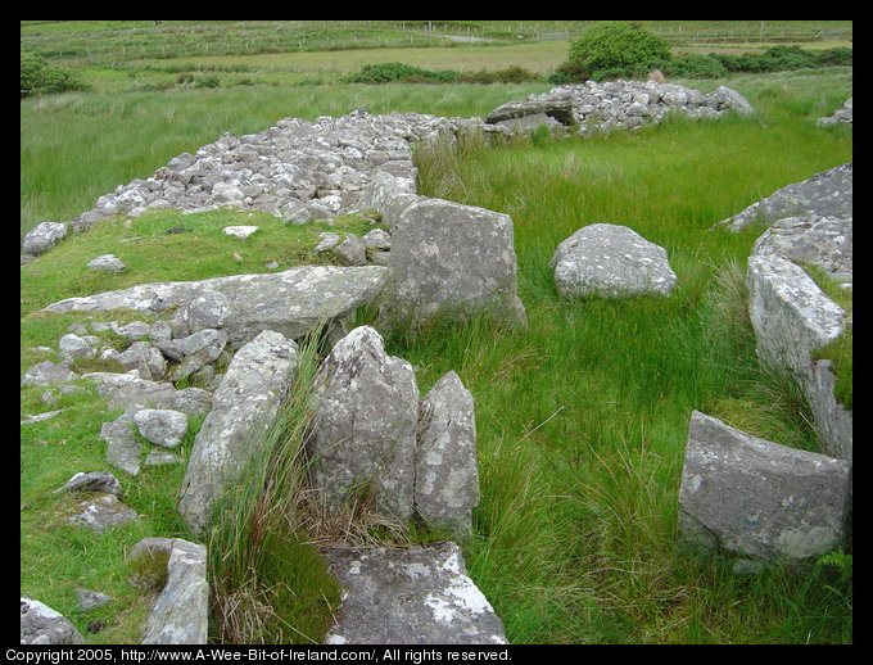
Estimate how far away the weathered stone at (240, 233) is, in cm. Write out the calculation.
Edge pixels: (222, 229), (257, 231)
Physical size ≈ 33.8 cm
Size in pixels = √((257 − 222)² + (231 − 229)²) = 35 px
Focal length ≈ 700 px
Distance = focal length × physical size / size in pixels = 700 × 33.8 / 35 = 676.0 cm
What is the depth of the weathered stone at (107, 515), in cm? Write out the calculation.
Edge pixels: (68, 523), (127, 505)
Physical size ≈ 26.8 cm
Size in pixels = √((127 − 68)² + (523 − 505)²) = 62 px
Distance = focal length × physical size / size in pixels = 700 × 26.8 / 62 = 302.6 cm
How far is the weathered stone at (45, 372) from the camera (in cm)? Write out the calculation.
Edge pixels: (21, 382), (76, 375)
Physical size ≈ 33.4 cm
Size in pixels = √((76 − 21)² + (382 − 375)²) = 55 px
Distance = focal length × physical size / size in pixels = 700 × 33.4 / 55 = 425.1 cm
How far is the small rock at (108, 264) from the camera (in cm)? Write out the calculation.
Edge pixels: (87, 263), (126, 267)
Physical size ≈ 34.4 cm
Size in pixels = √((126 − 87)² + (267 − 263)²) = 39 px
Distance = focal length × physical size / size in pixels = 700 × 34.4 / 39 = 617.4 cm
